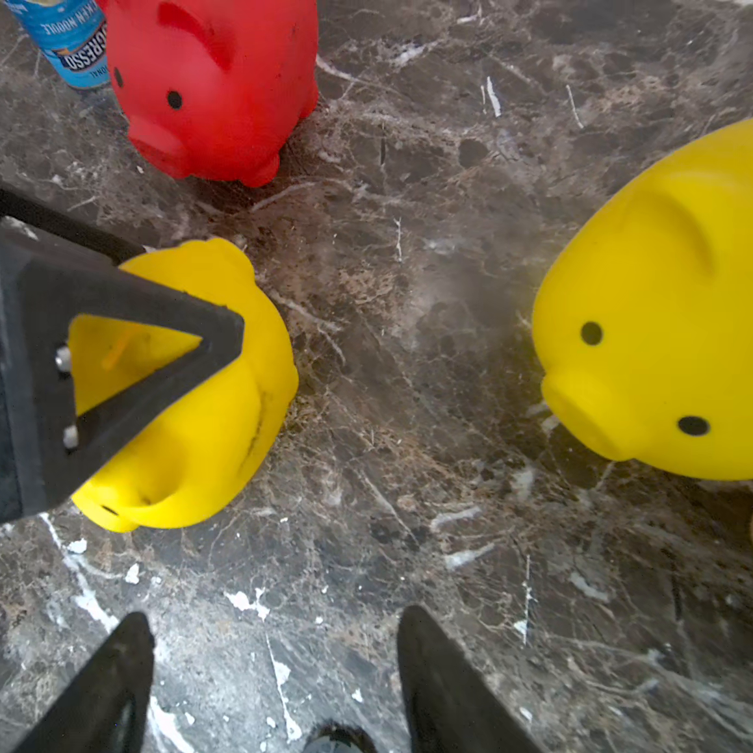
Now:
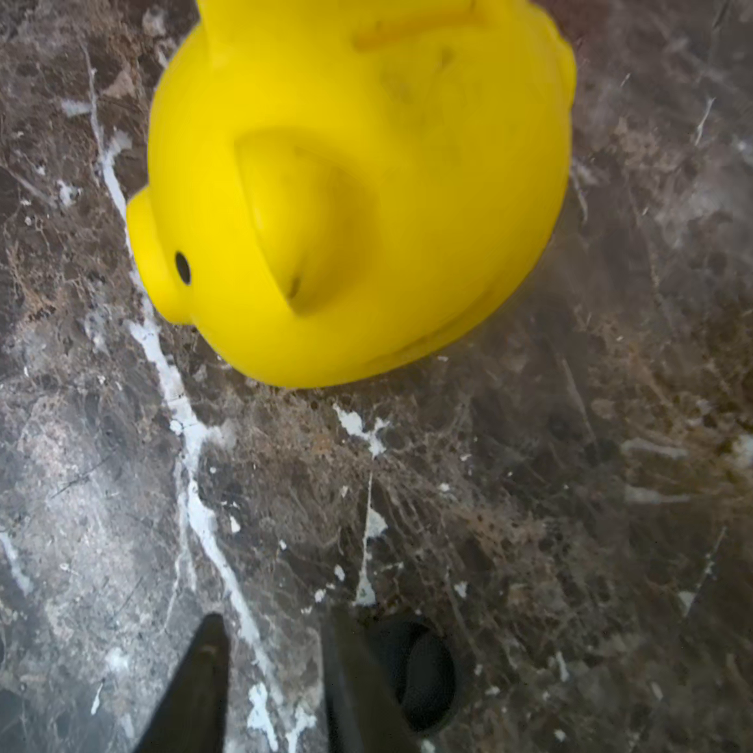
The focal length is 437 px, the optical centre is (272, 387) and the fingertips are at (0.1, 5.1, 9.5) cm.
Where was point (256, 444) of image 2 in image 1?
[183, 648]
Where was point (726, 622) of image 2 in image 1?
[557, 632]
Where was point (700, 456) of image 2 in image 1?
[490, 506]
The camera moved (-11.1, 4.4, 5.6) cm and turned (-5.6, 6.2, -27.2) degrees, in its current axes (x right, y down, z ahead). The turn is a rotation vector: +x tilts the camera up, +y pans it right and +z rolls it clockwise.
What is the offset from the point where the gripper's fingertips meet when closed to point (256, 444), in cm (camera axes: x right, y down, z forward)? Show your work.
Match in image 1: (183, 648)
Lens distortion: small
With the camera's turn undone = (183, 648) rotated by (5.6, -6.2, 27.2) degrees = (39, 525)
Parallax in x = 39 - 256 = -217 px
Pixels from centre = 39 - 272 = -233 px
Depth = (focal length × move right - pixels from centre × move ahead) / parallax = (437 × (-11.1) - (-233) × 5.6) / (-217) = (-4850.7 - (-1304.8)) / (-217) = -3545.9 / (-217) = 16.3 cm
Right of the camera = (x - centre x) × depth / focal length = (256 - 272) × 16.3 / 437 = -0.6 cm
Down from the camera = (y - centre y) × depth / focal length = (444 - 387) × 16.3 / 437 = 2.1 cm
From the fingertips = (right, down, depth) - fingertips = (-0.6, 2.1, 16.3) - (0.1, 5.1, 9.5) = (-0.7, -3.0, 6.8) cm
Would the fingertips close on that exact spot? no
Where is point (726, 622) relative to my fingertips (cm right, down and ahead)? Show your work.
Match in image 1: (557, 632)
Lens distortion: small
With the camera's turn undone = (557, 632) rotated by (5.6, -6.2, 27.2) degrees = (365, 651)
Parallax in x = 365 - 726 = -361 px
Pixels from centre = 365 - 272 = 93 px
Depth = (focal length × move right - pixels from centre × move ahead) / parallax = (437 × (-11.1) - 93 × 5.6) / (-361) = (-4850.7 - 520.8) / (-361) = -5371.5 / (-361) = 14.9 cm
Right of the camera ≈ 15.5 cm
Down from the camera ≈ 7.5 cm
From the fingertips = (right, down, depth) - fingertips = (15.5, 7.5, 14.9) - (0.1, 5.1, 9.5) = (15.4, 2.4, 5.4) cm
Would the fingertips close on that exact spot? no
